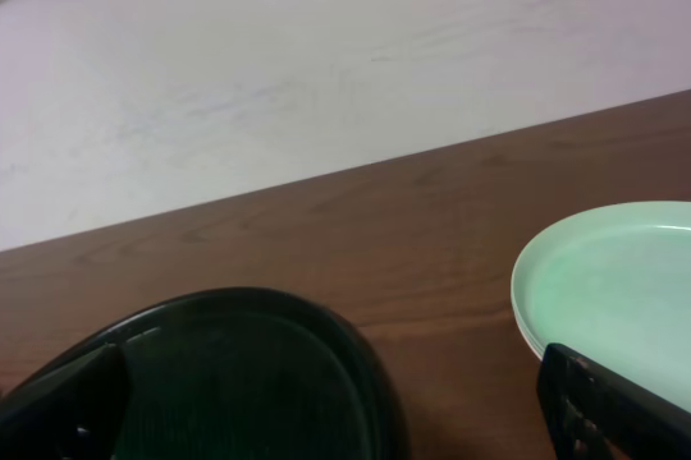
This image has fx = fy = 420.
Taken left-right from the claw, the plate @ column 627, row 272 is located 21.2 centimeters right.
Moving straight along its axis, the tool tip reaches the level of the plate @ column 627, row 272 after 18.1 centimeters.
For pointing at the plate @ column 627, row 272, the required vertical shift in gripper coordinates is down.
